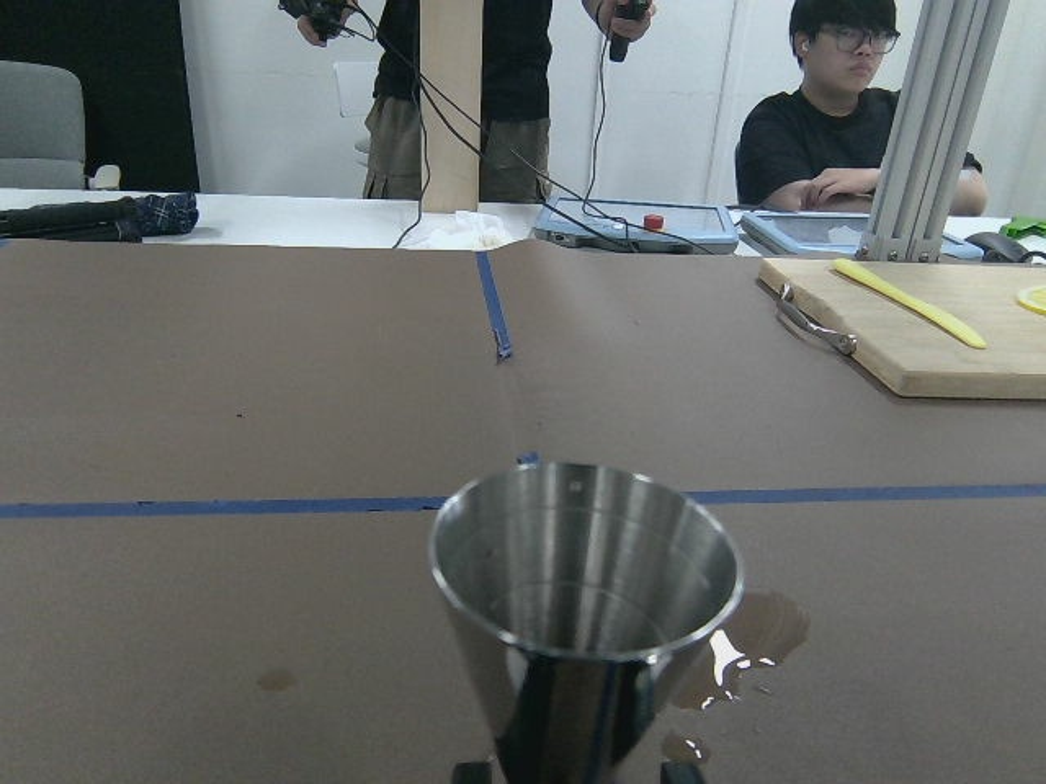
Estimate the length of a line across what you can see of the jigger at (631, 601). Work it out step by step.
Actual span ≈ 4.9 cm
Edge pixels: (461, 658), (743, 564)
Span in pixels = √((743 - 461)² + (658 - 564)²) = 297 px
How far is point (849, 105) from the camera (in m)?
1.633
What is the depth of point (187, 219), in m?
1.050
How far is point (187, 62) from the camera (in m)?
2.182
